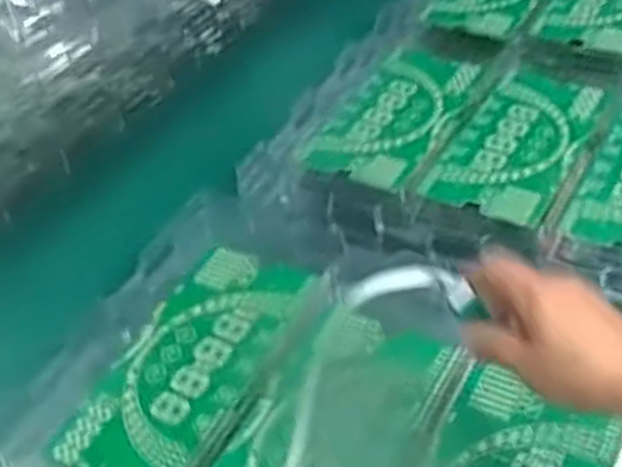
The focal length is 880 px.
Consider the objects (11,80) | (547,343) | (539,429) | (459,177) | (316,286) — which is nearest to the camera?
(547,343)

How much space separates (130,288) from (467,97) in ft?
1.294

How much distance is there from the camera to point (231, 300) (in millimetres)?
722

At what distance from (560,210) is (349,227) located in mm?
182

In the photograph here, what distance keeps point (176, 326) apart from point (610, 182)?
399 mm

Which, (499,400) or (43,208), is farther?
(43,208)

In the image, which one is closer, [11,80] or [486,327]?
[486,327]

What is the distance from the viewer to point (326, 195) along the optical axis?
0.818 m

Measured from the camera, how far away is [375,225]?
0.787 metres

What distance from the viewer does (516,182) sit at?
2.619 feet

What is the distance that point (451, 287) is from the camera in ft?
1.718

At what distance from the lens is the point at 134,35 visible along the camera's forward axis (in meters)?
1.041

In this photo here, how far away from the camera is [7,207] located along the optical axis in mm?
954

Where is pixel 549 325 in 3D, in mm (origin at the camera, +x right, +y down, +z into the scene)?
(132, 51, 489)

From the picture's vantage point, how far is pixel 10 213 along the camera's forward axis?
0.960 m

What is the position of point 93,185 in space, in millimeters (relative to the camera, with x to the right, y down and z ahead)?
(-260, -57, 1040)

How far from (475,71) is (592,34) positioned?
0.433 feet

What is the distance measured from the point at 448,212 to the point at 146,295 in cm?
27.5

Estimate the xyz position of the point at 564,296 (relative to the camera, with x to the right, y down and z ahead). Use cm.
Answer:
(13.9, 3.5, 48.8)

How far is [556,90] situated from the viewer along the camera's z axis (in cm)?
90.2

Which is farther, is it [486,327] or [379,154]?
[379,154]

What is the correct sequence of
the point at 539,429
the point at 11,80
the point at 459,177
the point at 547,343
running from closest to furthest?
the point at 547,343
the point at 539,429
the point at 459,177
the point at 11,80

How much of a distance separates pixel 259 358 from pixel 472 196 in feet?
0.822
